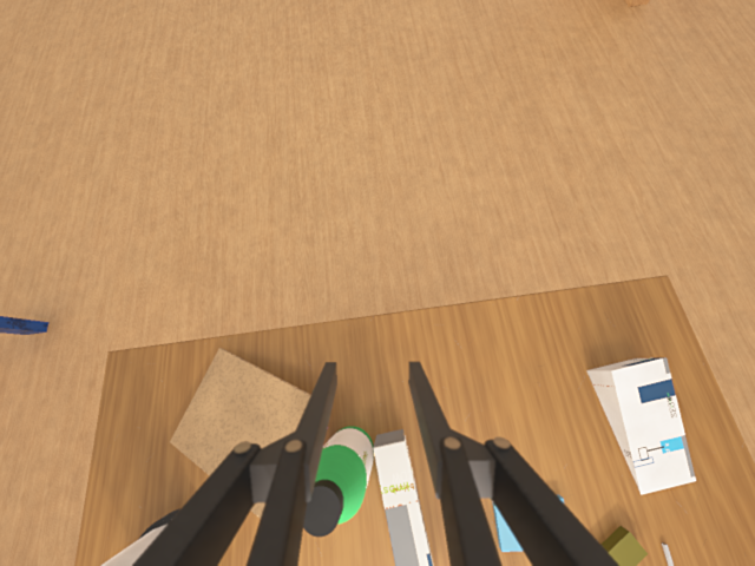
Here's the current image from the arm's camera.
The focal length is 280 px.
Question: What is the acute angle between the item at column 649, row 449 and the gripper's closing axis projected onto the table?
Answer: roughly 78°

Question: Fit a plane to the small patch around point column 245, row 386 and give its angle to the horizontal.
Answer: roughly 16°

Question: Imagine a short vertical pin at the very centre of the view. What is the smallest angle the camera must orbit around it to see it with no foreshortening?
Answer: roughly 73°

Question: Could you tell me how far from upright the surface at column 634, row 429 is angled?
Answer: roughly 73°

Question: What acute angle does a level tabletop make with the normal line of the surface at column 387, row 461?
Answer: roughly 90°

